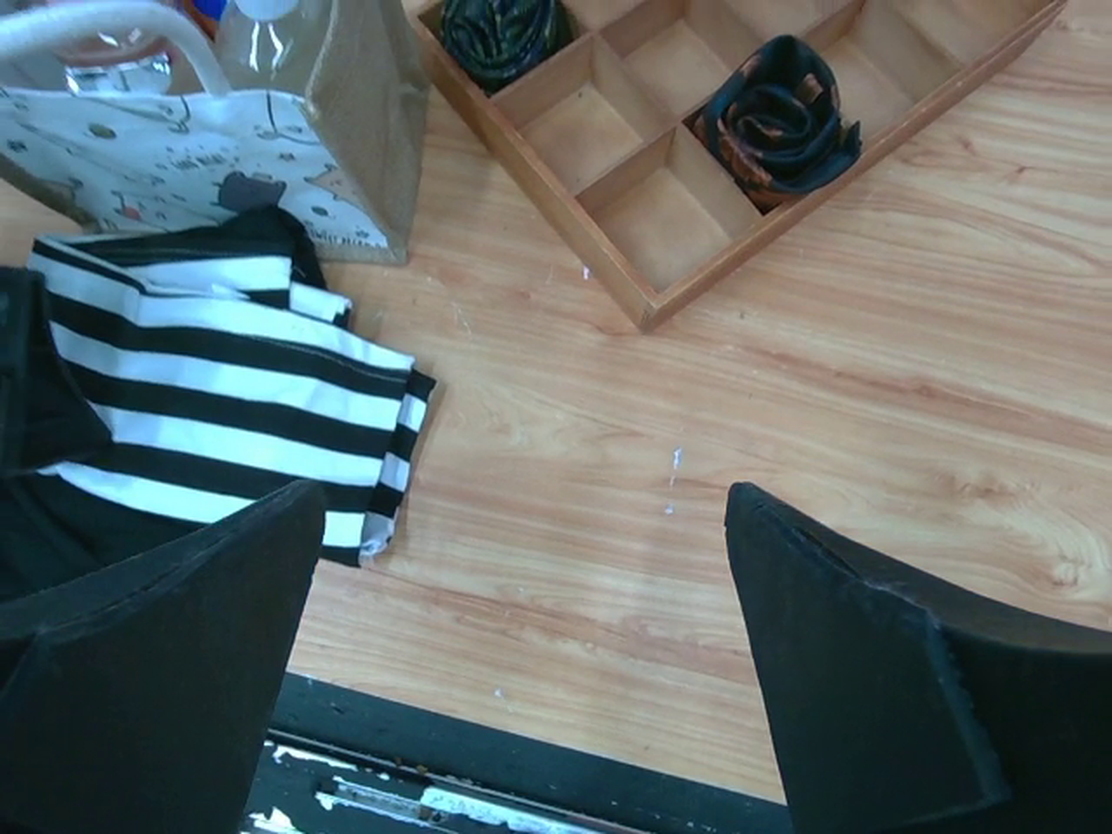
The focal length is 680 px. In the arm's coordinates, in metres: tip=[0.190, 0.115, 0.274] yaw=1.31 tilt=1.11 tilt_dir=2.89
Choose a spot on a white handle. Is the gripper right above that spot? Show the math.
White handle: pixel (47, 26)
Where the gripper would land: (545, 550)
Offset right in the image ≈ -0.159 m
Offset up in the image ≈ 0.156 m
Image right, in the arm's axes = (cos(yaw), sin(yaw)) = (cos(1.31), sin(1.31)) = (0.258, 0.966)
Image up, in the arm's axes = (-sin(yaw), cos(yaw)) = (-0.966, 0.258)
Move = offset right * image right + offset up * image up = -0.159 * (0.258, 0.966) + 0.156 * (-0.966, 0.258) = (-0.192, -0.113) m
New position = tip + move = (0.190, 0.115) + (-0.192, -0.113) = (-0.002, 0.002) m
Distance to move = sqrt((-0.192)^2 + (-0.113)^2) = 0.223 m
Lined up (within 0.02 m)? 0.223 >= 0.02, so no
